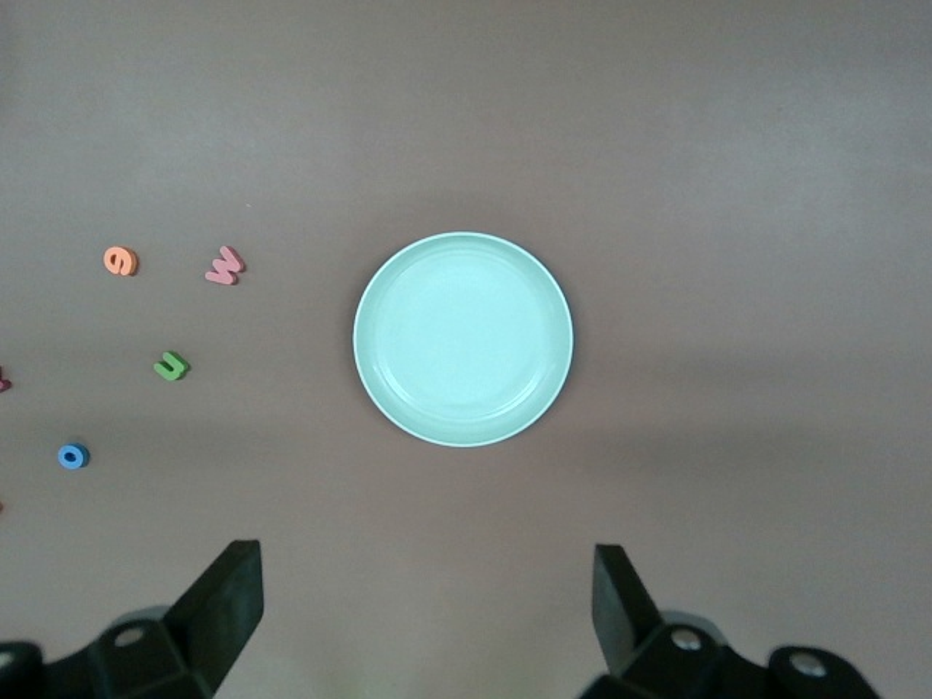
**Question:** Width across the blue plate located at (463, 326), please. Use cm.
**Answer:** 19.6 centimetres

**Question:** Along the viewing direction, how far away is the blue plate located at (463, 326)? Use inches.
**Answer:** 20.7 inches

